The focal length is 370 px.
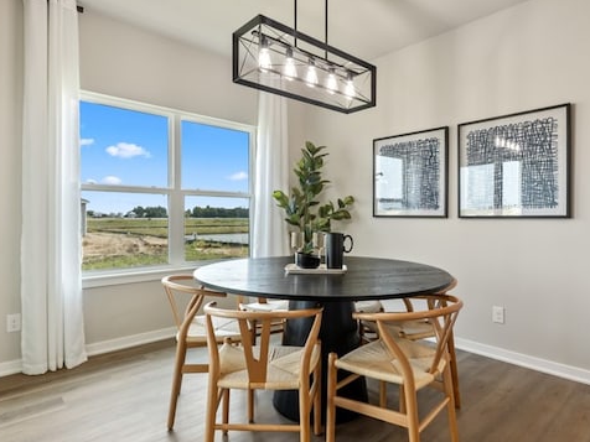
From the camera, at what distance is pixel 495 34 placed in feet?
9.35

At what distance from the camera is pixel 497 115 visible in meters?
2.83

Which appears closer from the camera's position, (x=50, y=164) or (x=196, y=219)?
(x=50, y=164)

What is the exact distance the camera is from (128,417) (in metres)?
2.11

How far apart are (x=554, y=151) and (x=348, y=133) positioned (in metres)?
1.98

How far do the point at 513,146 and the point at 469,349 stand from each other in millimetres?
1677

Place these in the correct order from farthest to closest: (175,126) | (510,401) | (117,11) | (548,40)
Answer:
(175,126) > (117,11) > (548,40) > (510,401)

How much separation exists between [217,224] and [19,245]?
1.62 m

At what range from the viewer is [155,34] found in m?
3.38

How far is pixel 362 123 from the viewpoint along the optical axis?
3.85m

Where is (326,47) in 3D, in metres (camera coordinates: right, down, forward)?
(0.18, -0.98, 2.10)

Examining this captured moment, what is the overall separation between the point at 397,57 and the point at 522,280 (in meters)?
2.31

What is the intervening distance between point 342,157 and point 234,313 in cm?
296

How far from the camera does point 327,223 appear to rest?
3.83m

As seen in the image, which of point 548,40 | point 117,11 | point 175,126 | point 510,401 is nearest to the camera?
point 510,401

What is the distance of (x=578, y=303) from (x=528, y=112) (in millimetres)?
1411

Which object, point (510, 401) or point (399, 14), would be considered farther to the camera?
point (399, 14)

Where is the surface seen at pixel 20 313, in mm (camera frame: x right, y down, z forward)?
(-1946, 664, 2809)

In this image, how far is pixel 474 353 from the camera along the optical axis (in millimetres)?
2966

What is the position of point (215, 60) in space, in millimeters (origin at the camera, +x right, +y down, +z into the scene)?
(-779, -1593, 3762)

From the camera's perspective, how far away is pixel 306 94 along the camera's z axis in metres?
3.31

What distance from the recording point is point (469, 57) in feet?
9.88
